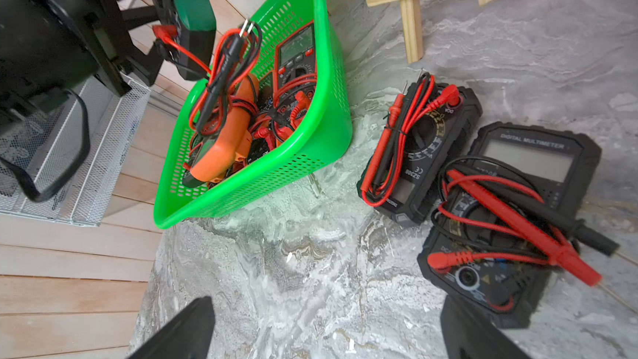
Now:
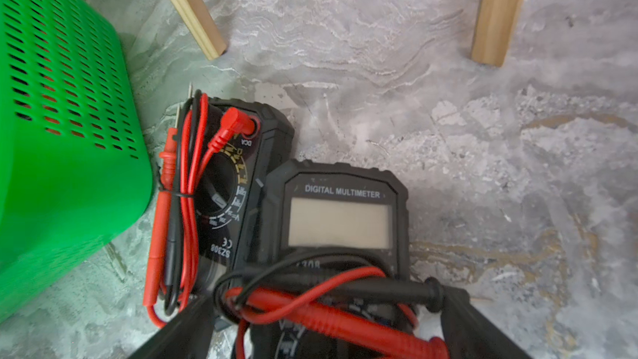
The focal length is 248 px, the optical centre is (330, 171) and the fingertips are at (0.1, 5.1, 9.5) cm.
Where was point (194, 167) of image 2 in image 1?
[413, 117]
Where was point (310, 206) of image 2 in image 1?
[502, 145]
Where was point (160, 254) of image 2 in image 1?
[377, 164]
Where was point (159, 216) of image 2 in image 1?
[381, 142]
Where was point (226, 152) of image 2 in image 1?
[431, 115]
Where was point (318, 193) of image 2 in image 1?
[510, 139]
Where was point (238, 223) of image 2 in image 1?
[430, 159]
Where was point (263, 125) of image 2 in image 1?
[465, 101]
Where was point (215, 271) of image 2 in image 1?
[405, 186]
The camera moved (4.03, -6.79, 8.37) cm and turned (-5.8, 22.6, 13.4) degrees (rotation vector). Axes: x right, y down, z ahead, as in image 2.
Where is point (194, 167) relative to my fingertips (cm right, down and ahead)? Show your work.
In image 1: (413, 117)
Lens distortion: small
Corrected for the turn = (413, 117) rotated by (5.8, -22.6, -13.4) degrees = (297, 86)
Shift in x = 297 - 194 = 103 px
Pixels from centre = 297 - 330 = -33 px
Depth = (focal length * move right - pixels from centre * move ahead) / shift = (248 * 4.03 - (-33) * 8.37) / 103 = (999.44 - (-276.21)) / 103 = 1275.65 / 103 = 12.4 cm
Right of the camera = (x - centre x) * depth / focal length = (194 - 330) * 12.4 / 248 = -6.8 cm
Down from the camera = (y - centre y) * depth / focal length = (167 - 171) * 12.4 / 248 = -0.2 cm
From the fingertips = (right, down, depth) - fingertips = (-6.8, -0.2, 12.4) - (0.1, 5.1, 9.5) = (-6.9, -5.3, 2.9) cm
Is that point where the fingertips would close? no
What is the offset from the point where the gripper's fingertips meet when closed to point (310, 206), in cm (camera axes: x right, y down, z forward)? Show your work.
In image 1: (502, 145)
Lens distortion: small
Corrected for the turn = (502, 145) rotated by (5.8, -22.6, -13.4) degrees = (375, 102)
Shift in y = 102 - 206 = -104 px
Pixels from centre = 102 - 171 = -69 px
Depth = (focal length * move down - pixels from centre * move ahead) / shift = (248 * (-6.79) - (-69) * 8.37) / (-104) = (-1683.92 - (-577.53)) / (-104) = -1106.39 / (-104) = 10.6 cm
Right of the camera = (x - centre x) * depth / focal length = (310 - 330) * 10.6 / 248 = -0.9 cm
Down from the camera = (y - centre y) * depth / focal length = (206 - 171) * 10.6 / 248 = 1.5 cm
From the fingertips = (right, down, depth) - fingertips = (-0.9, 1.5, 10.6) - (0.1, 5.1, 9.5) = (-1.0, -3.6, 1.1) cm
Is that point where the fingertips would close? no
